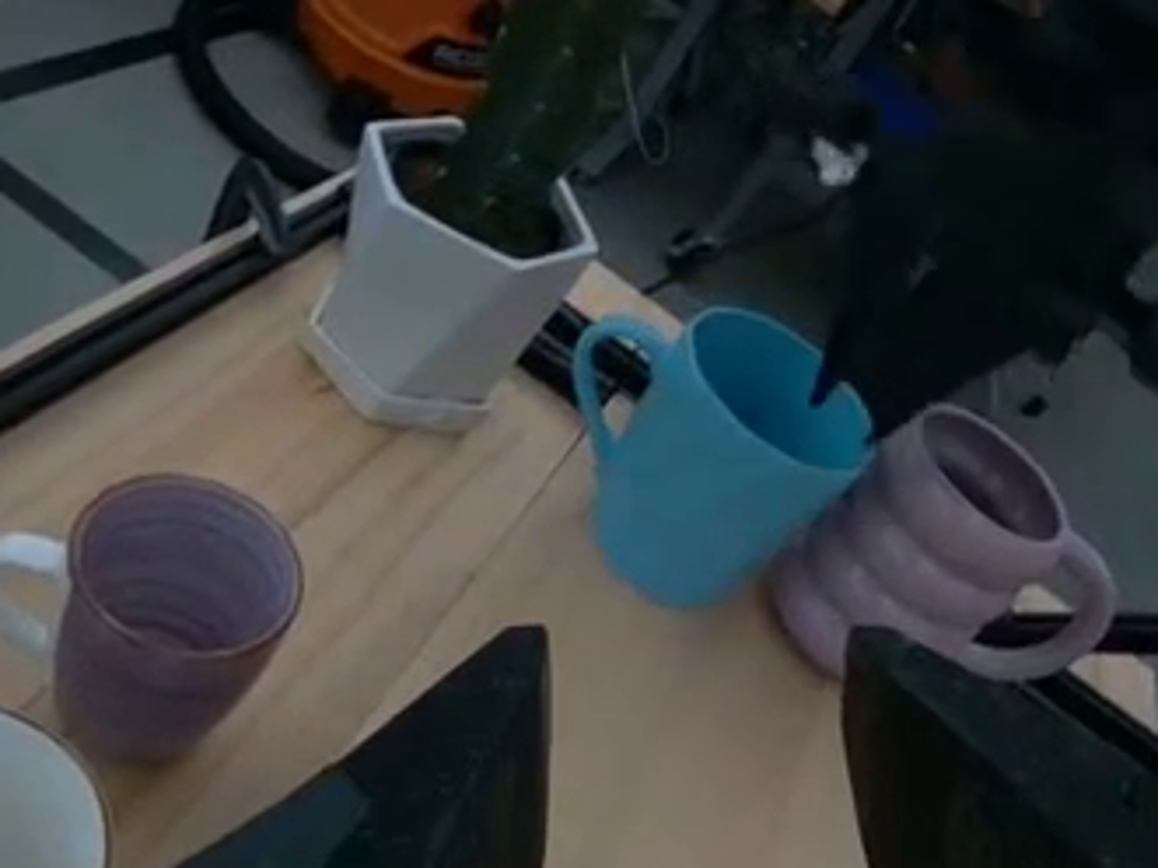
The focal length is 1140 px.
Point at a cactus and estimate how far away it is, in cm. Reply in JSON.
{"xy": [537, 78], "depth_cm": 57.8}
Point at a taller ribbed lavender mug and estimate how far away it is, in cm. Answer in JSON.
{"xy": [946, 544], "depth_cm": 43.6}
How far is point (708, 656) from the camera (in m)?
0.46
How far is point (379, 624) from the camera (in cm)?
58.2
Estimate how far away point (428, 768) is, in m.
0.07
